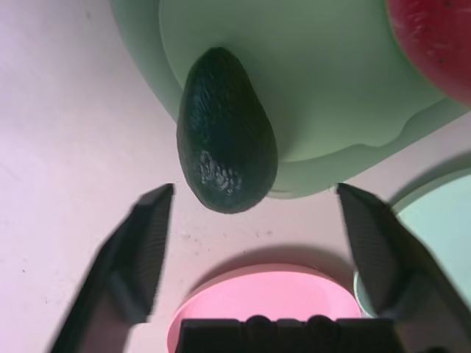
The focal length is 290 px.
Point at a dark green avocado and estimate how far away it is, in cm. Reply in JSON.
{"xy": [228, 154], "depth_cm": 15.0}
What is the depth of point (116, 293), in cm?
8.1
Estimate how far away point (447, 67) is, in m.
0.148
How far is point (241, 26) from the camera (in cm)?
16.6
